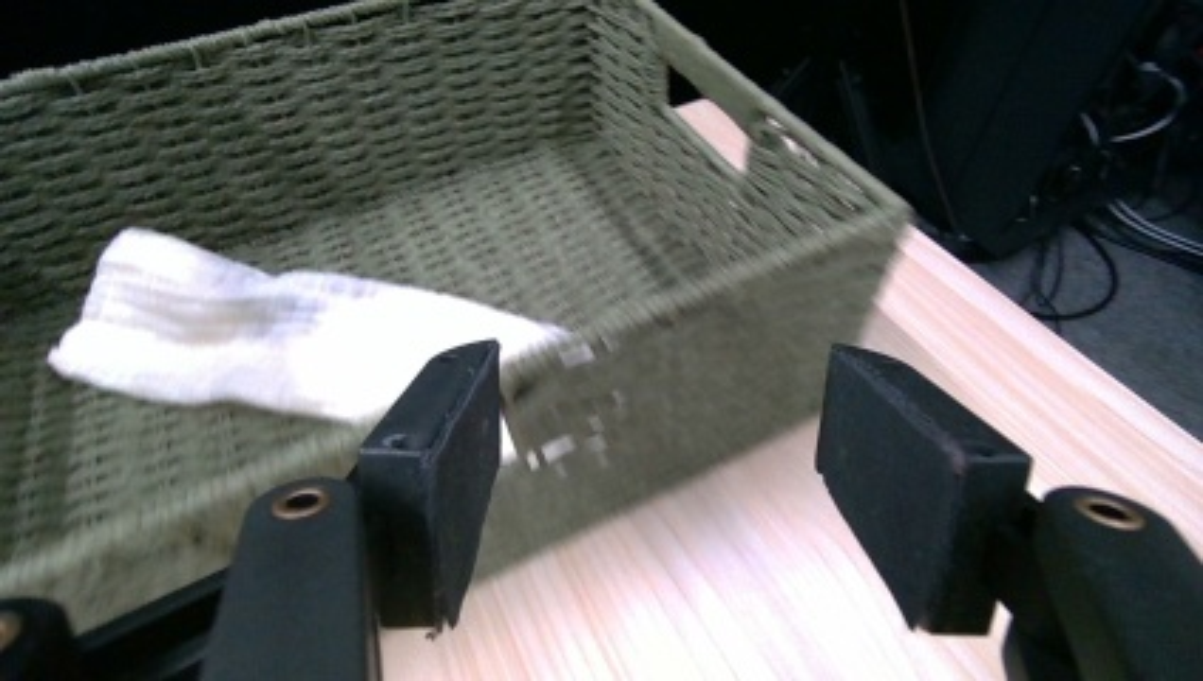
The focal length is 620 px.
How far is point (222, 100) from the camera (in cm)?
31.8
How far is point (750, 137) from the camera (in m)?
0.273
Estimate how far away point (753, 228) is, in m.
0.298
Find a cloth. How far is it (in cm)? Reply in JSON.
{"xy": [202, 333], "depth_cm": 30.4}
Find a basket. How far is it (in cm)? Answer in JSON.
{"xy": [435, 146], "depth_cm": 39.1}
